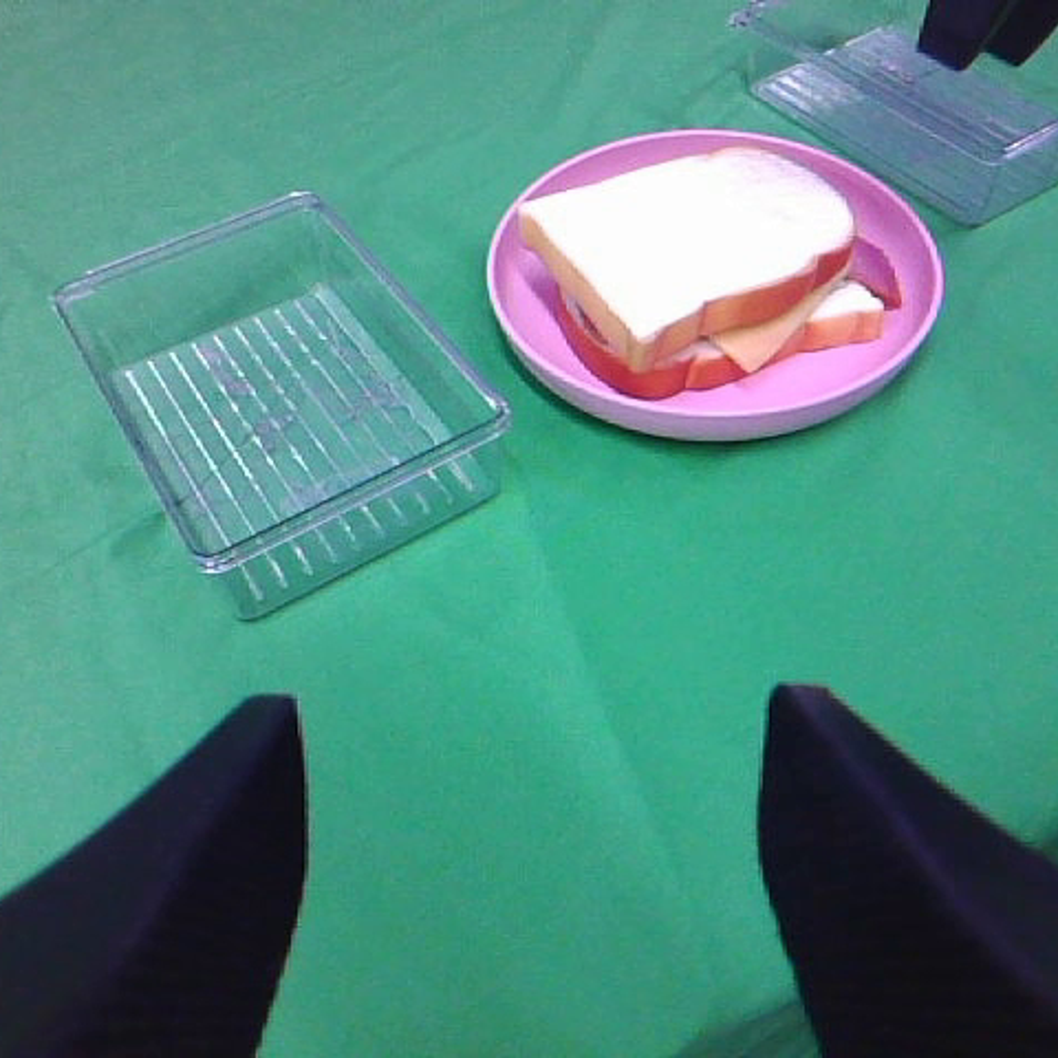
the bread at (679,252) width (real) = 0.134 m
